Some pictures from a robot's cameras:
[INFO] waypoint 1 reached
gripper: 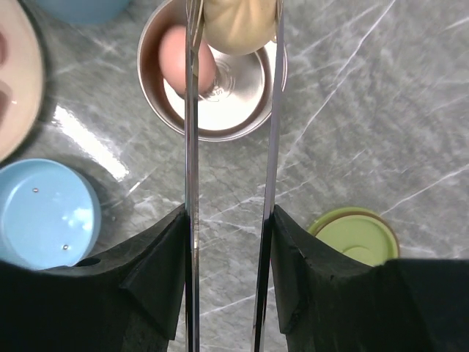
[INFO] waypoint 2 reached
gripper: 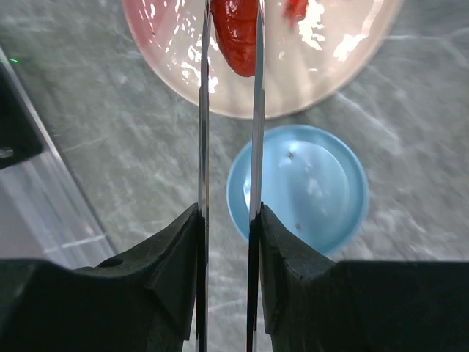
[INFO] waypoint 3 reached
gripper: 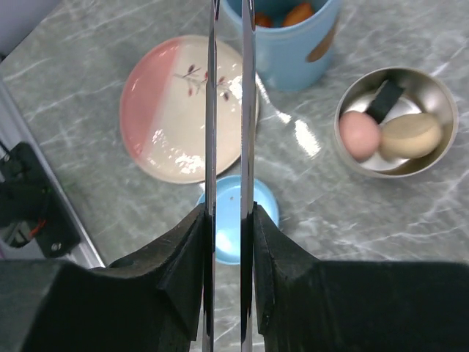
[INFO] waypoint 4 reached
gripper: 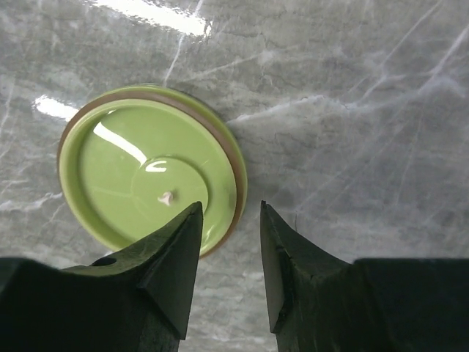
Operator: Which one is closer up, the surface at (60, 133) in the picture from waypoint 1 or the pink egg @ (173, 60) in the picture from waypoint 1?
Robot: pink egg @ (173, 60) in the picture from waypoint 1
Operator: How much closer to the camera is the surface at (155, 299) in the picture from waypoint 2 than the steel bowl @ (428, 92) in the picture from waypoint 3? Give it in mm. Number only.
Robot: 231
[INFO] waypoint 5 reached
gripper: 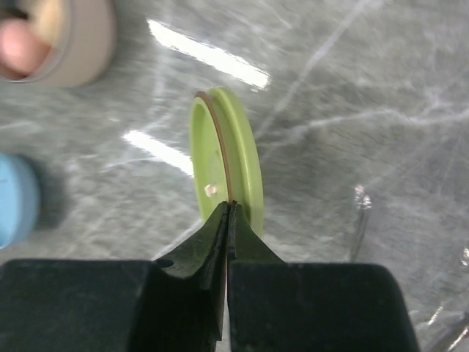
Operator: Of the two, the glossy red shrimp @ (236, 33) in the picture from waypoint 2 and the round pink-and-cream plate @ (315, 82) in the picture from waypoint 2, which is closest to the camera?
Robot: glossy red shrimp
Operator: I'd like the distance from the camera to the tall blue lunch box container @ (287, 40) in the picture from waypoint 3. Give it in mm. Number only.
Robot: 250
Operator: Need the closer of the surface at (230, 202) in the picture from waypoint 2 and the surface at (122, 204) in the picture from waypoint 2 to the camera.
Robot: surface at (230, 202) in the picture from waypoint 2
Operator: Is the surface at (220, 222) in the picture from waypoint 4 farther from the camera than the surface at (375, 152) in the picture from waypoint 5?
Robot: No.
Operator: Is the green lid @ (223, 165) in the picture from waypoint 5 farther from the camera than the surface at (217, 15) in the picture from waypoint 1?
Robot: No.
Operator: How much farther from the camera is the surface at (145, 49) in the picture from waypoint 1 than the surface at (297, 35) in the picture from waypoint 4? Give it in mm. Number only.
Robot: 75
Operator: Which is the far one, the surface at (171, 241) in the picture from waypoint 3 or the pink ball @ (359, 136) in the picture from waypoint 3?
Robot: pink ball @ (359, 136) in the picture from waypoint 3
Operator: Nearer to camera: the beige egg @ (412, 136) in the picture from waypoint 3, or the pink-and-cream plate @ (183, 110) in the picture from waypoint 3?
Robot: beige egg
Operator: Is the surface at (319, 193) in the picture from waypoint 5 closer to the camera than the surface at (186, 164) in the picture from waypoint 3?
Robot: Yes.
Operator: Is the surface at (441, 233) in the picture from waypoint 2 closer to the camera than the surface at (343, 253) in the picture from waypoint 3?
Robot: Yes.
